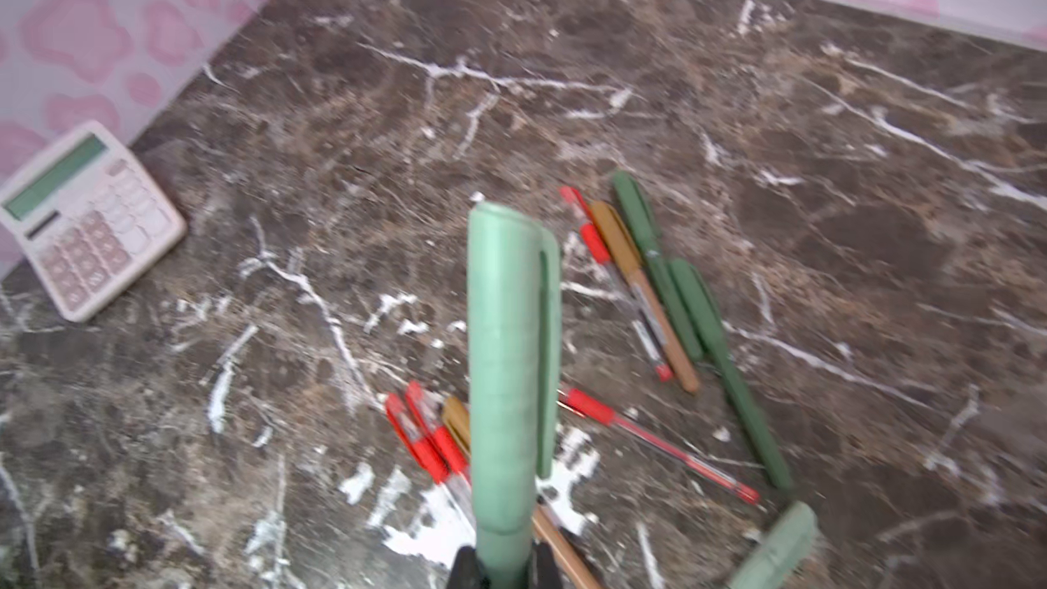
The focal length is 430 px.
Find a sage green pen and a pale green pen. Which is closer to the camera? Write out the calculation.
Sage green pen: at (635, 208), depth ~ 30.8 cm
Pale green pen: at (512, 245), depth ~ 7.0 cm
Comparison: 7.0 < 30.8
Closer to the camera: pale green pen
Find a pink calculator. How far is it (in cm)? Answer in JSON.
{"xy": [83, 208], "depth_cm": 38.7}
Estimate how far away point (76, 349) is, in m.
0.363
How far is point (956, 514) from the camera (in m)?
0.225
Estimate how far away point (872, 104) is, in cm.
31.7
